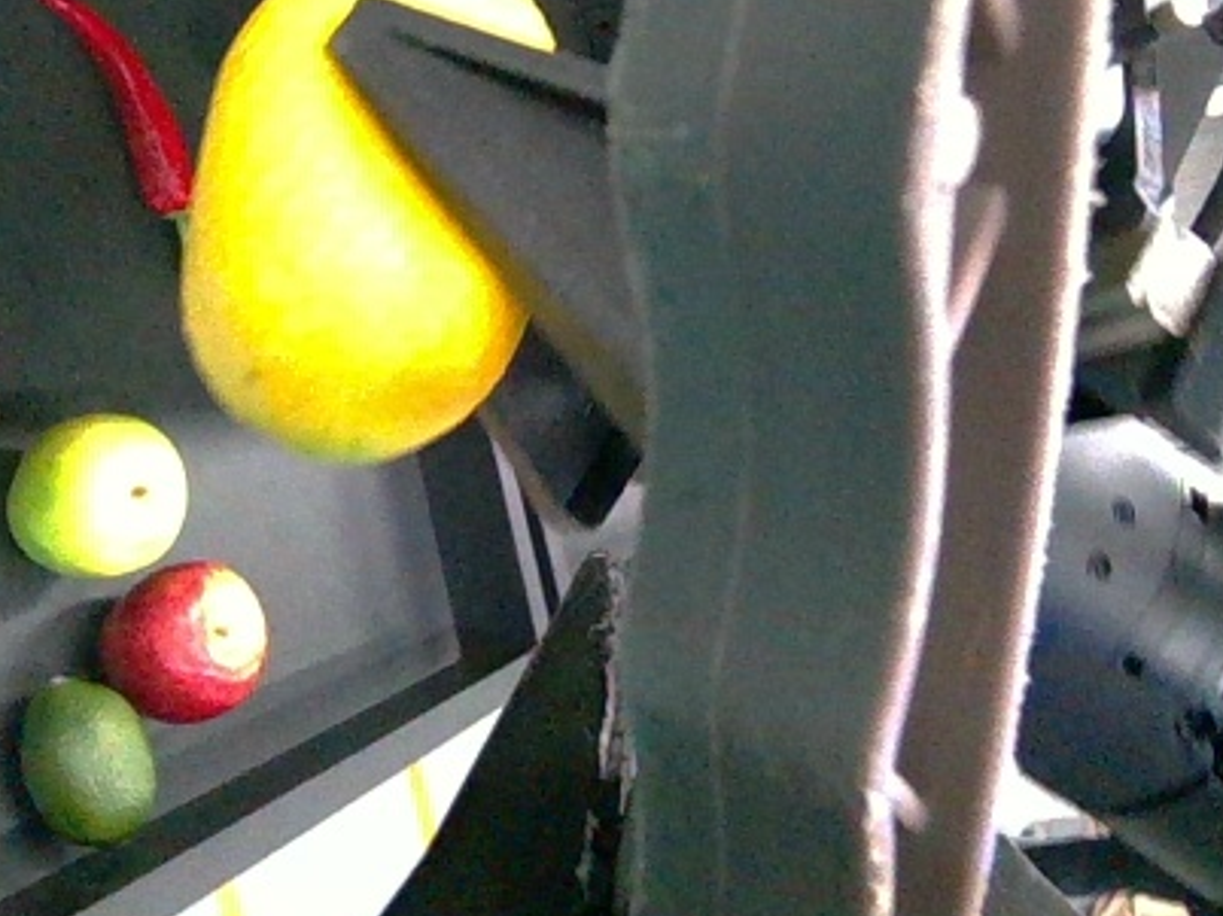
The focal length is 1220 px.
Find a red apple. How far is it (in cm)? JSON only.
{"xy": [187, 640], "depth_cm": 58.5}
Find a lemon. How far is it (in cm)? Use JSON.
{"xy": [351, 327], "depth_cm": 14.3}
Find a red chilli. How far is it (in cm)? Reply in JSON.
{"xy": [153, 138], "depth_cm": 69.7}
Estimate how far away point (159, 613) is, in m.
0.587
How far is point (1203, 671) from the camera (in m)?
0.175
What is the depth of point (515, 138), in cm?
14.5
